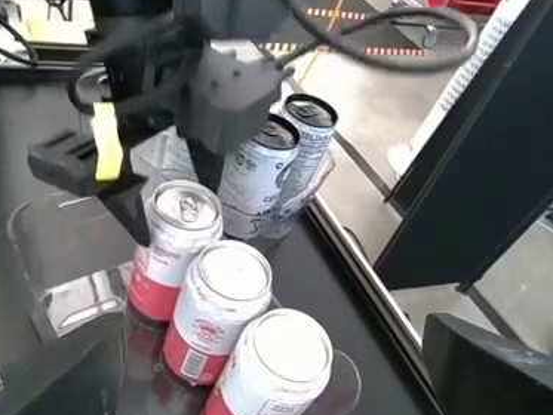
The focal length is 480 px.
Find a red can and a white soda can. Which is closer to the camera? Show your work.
Red can: pixel (184, 211), depth ≈ 37.0 cm
White soda can: pixel (227, 285), depth ≈ 33.4 cm
Compare the depths: 33.4 < 37.0
Answer: white soda can
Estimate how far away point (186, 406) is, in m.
0.40
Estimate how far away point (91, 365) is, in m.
0.09
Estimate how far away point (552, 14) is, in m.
1.03
